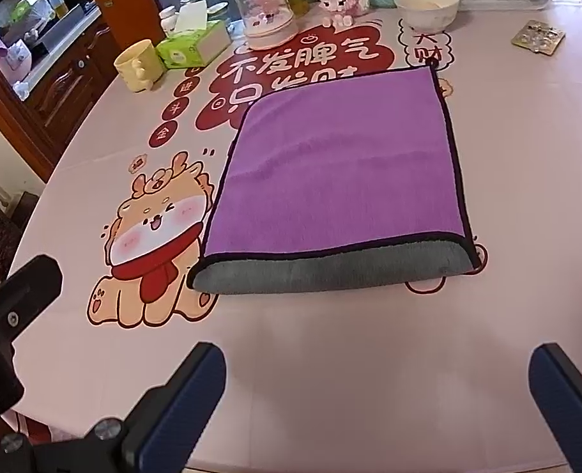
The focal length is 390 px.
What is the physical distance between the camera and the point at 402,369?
309 millimetres

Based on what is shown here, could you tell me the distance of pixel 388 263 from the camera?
1.155 feet

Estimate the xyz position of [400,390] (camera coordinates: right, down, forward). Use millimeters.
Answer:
(88, 130, 300)

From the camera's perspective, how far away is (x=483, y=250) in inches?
13.40

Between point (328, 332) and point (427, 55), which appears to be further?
point (427, 55)

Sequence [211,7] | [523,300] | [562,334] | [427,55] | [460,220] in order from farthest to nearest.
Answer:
[211,7] → [427,55] → [460,220] → [523,300] → [562,334]

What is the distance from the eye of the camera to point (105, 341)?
433mm

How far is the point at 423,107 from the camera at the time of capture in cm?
47.0

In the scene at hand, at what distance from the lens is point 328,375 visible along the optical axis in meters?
0.329

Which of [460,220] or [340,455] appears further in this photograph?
[460,220]

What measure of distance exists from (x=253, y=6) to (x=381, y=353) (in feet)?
2.175

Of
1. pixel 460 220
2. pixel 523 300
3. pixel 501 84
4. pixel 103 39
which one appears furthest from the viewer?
pixel 103 39

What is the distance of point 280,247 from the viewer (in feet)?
1.364

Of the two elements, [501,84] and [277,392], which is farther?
[501,84]

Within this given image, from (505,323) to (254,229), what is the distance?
0.280 meters

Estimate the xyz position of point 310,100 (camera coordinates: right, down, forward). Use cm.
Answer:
(2.3, -19.7, 54.5)

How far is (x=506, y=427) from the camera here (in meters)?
0.250

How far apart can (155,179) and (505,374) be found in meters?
0.520

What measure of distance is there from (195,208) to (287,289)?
18.9 cm

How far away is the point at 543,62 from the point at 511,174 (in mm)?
261

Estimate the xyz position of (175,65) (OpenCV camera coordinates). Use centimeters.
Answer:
(-26.6, -36.1, 76.5)

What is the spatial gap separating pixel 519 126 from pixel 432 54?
0.695 feet

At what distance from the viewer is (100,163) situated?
2.165ft
